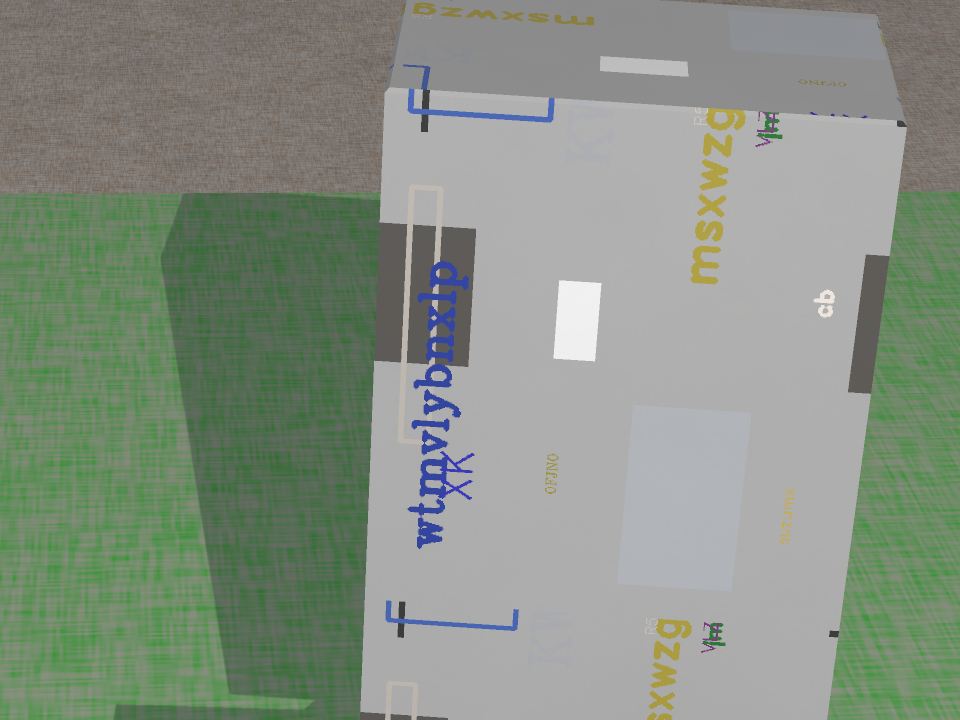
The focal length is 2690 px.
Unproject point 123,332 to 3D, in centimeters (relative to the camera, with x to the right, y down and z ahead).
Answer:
(-15.4, -1.2, 115.9)

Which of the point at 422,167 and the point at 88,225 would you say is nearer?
the point at 422,167

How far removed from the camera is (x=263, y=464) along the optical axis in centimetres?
106.3

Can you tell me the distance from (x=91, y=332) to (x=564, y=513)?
63.4 centimetres

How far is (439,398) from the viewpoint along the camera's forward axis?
0.542 m

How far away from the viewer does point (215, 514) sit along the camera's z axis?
102.6 centimetres

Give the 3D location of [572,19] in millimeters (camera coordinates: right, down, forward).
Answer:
(19, -70, 552)

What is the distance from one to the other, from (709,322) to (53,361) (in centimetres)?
64.1

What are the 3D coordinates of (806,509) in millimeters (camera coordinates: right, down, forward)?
(67, 31, 550)

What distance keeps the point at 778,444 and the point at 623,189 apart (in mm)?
64

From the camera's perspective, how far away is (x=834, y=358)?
0.534m

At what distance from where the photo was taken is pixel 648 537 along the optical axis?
0.554m

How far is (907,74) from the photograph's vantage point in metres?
3.876

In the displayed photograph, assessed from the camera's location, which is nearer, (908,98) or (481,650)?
(481,650)

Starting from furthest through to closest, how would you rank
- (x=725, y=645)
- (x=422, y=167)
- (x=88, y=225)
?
(x=88, y=225), (x=725, y=645), (x=422, y=167)

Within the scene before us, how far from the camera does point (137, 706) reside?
91.0 centimetres

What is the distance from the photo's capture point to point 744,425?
54.1 centimetres

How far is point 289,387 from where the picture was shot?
44.18 inches

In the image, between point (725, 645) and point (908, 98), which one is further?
point (908, 98)

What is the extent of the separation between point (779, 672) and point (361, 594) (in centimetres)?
42.7

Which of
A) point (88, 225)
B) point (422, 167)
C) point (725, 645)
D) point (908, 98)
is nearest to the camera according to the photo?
point (422, 167)

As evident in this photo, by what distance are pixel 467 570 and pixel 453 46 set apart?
0.358 feet
